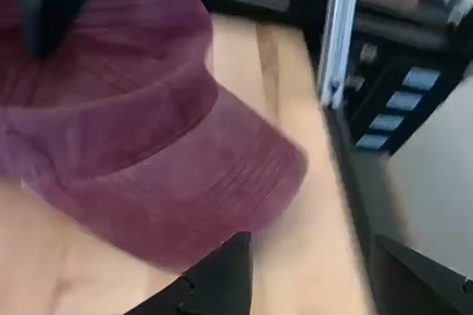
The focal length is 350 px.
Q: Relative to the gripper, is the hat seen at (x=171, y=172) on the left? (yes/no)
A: yes
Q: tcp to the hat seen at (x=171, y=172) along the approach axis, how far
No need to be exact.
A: 95 millimeters
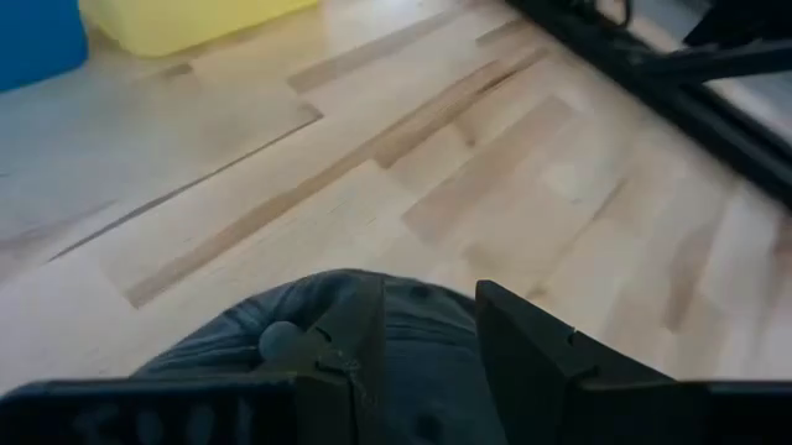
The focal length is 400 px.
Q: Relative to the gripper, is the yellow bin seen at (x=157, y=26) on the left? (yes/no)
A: yes
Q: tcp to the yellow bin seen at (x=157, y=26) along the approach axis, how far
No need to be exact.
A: 179 millimeters
